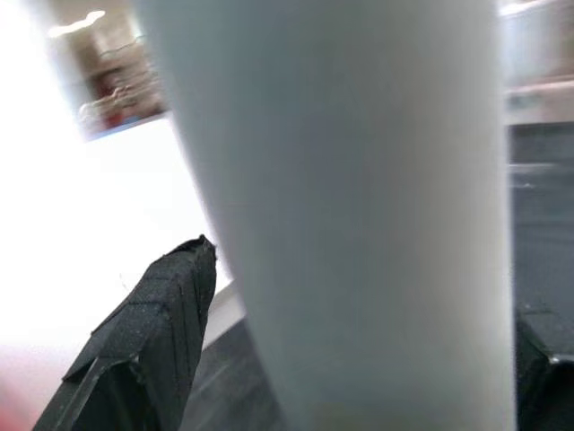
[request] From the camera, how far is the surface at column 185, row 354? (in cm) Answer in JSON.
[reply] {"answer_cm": 7.5}
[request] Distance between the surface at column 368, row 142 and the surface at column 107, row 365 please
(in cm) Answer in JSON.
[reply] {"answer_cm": 5.3}
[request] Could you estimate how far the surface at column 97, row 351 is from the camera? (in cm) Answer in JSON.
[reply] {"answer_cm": 6.1}
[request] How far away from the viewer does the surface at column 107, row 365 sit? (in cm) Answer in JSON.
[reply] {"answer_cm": 5.9}
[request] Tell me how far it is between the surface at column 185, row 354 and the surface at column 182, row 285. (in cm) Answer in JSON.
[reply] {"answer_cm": 1.4}
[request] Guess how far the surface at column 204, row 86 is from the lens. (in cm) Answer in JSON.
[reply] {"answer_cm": 4.5}
